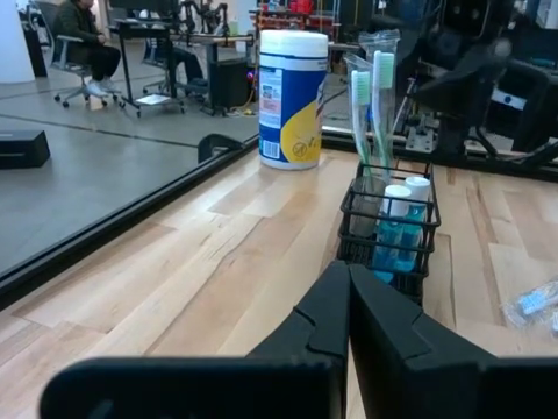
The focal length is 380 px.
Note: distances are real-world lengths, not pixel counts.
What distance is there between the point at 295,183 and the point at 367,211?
27.4cm

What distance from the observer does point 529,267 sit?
41.7cm

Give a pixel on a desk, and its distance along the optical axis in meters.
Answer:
(147, 27), 3.695 meters

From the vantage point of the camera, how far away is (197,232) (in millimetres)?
473

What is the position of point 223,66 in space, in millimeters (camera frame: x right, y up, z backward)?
(-535, 1404, -3780)

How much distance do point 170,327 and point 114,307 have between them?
6.0cm

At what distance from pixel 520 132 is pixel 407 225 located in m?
0.145

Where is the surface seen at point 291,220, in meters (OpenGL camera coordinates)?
(0.017, -0.015, -0.504)

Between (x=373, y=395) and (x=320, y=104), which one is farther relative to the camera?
(x=320, y=104)

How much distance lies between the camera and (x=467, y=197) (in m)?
0.588

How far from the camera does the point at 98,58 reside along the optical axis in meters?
3.791

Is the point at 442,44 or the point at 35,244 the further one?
the point at 35,244

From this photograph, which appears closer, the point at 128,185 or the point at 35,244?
the point at 35,244

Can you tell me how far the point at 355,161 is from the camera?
28.37 inches

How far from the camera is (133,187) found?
2.588 meters

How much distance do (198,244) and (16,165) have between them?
9.780ft

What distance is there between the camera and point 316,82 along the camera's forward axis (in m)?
0.612

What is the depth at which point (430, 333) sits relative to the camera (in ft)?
0.208
